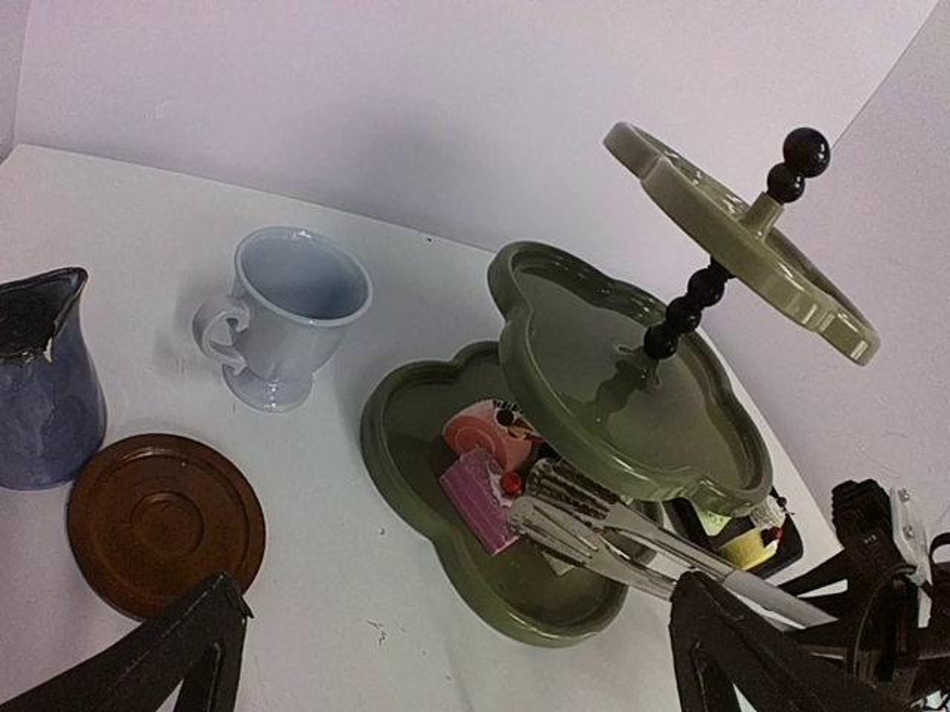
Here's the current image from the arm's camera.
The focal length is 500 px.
[request] If the goal is to get the pale mug farther from the photo's vertical midline, should I tap its left or right side?
[reply] right
[request] If the right half of the photo were blacked out, could you still see the brown saucer @ <164, 515>?
[reply] yes
